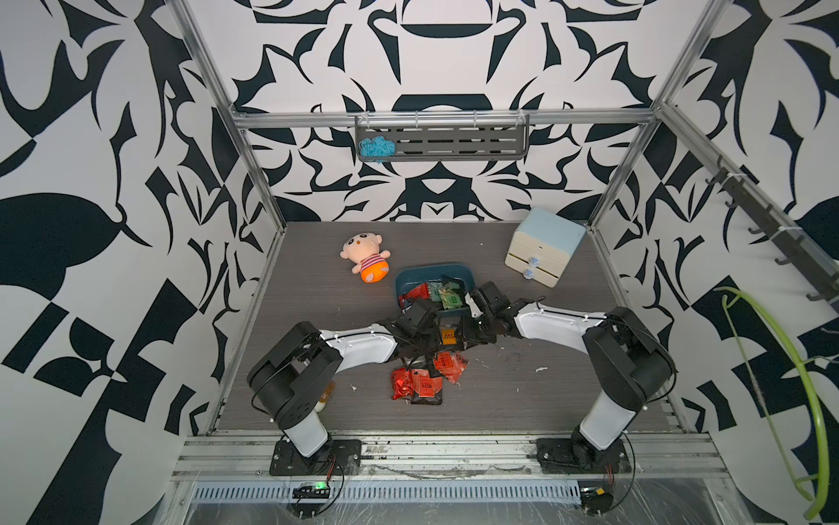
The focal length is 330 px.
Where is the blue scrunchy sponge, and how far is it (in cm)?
(378, 148), 92.1 cm
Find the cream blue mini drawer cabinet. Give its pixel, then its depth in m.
(540, 249), 0.973 m
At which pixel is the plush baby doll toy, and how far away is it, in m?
(363, 248), 1.047 m
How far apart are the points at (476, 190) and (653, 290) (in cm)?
61.6
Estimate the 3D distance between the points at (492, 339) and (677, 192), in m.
0.623
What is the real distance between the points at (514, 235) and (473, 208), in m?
0.266
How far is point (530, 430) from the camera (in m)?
0.798
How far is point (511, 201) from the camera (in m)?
1.204
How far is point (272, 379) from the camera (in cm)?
44.8
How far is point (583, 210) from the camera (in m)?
1.228
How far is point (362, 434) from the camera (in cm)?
80.7
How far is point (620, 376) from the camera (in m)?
0.468
